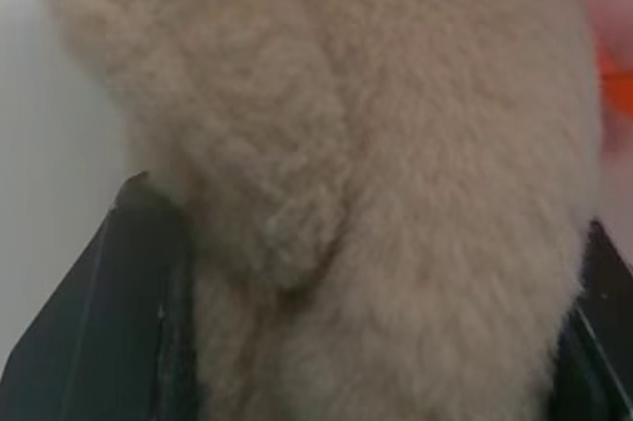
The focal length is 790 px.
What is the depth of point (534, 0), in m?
0.08
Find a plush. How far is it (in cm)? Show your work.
Location: (342, 48)
Endpoints: (192, 223), (599, 113)
Size in the image = sqrt((599 - 192)^2 + (223 - 113)^2) = 422 px
Physical size: about 3.9 cm
Depth = focal length * physical size / size in the image = 790 * 3.9 / 422 = 7.3 cm
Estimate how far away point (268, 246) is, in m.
0.07
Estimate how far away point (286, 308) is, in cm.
6.9
